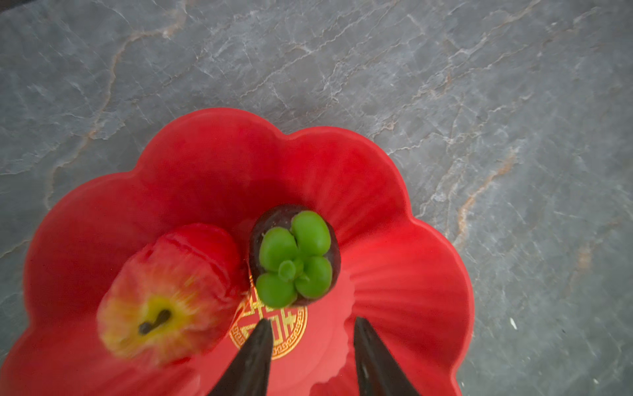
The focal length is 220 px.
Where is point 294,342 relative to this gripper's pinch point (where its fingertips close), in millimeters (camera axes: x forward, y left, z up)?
(74, 14, -49)

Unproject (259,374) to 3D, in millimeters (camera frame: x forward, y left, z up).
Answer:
(71, 18, -52)

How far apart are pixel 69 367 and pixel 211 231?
10.2 centimetres

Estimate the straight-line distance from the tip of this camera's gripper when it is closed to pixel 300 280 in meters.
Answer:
0.02

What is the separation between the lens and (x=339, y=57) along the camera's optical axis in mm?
193

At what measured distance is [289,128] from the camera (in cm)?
18.5

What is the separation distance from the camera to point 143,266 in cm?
9.9

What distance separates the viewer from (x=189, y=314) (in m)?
0.10

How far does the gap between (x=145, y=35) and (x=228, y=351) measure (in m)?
0.24

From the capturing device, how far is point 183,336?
103 millimetres

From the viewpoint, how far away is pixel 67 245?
0.399 feet

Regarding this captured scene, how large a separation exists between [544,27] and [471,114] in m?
0.12

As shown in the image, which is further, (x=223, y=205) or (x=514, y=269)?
(x=514, y=269)

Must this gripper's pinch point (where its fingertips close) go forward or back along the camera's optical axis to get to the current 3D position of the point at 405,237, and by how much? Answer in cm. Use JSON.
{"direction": "forward", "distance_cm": 4.7}

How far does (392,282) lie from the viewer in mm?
156

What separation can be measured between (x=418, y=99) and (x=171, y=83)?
8.22 inches

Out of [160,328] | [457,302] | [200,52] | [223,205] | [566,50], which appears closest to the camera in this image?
[160,328]

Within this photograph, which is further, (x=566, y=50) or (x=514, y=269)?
(x=566, y=50)

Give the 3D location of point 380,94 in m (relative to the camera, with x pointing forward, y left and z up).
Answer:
(0.193, -0.058, 0.087)

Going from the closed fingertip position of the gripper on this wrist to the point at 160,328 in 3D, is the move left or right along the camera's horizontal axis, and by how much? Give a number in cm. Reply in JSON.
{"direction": "left", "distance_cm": 7.0}

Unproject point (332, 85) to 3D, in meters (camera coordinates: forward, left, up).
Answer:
(0.190, -0.015, 0.093)

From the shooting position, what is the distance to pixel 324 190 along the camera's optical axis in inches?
6.12

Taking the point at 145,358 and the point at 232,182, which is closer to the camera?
the point at 145,358

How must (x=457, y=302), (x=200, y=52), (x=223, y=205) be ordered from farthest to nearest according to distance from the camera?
(x=200, y=52) → (x=223, y=205) → (x=457, y=302)

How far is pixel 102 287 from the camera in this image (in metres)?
0.13

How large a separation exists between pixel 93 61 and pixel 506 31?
1.189 ft

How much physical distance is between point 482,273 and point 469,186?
0.07m
